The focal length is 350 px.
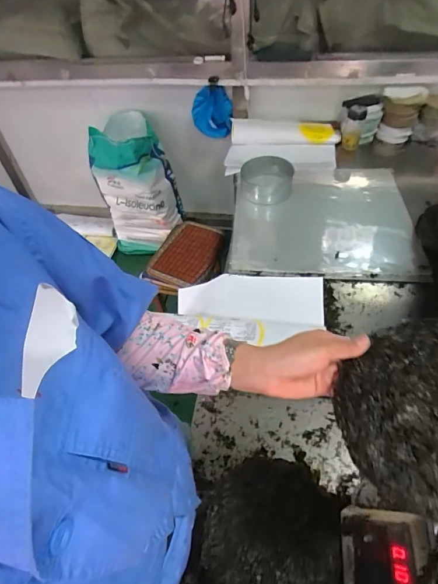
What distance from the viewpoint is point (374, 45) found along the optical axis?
5.239 ft

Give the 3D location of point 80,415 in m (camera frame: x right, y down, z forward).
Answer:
(-0.099, 0.088, 0.250)

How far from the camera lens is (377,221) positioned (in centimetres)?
132.7

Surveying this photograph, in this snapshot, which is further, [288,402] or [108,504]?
[288,402]

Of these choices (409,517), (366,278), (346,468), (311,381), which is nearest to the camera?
(311,381)

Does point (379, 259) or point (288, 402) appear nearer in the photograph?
point (288, 402)

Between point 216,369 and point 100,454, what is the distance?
0.172m

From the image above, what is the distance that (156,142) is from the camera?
1815mm

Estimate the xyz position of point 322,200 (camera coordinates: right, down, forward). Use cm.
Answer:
(41.2, -36.5, 140.0)

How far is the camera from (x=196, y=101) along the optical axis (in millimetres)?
1765

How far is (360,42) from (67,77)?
1474 mm

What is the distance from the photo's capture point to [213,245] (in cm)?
152.0

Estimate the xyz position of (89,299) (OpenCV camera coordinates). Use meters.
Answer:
(-0.113, 0.006, 0.301)

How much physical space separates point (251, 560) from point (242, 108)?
1.832 metres

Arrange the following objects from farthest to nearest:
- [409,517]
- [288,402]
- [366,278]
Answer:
[366,278] → [288,402] → [409,517]

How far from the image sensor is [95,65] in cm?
179.8

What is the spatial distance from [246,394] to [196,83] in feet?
4.954

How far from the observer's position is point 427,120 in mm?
1543

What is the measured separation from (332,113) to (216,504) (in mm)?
2122

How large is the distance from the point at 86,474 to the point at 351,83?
1.851 metres

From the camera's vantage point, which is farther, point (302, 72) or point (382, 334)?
point (302, 72)

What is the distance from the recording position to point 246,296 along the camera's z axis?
1.118 metres

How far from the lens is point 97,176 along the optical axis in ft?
6.033
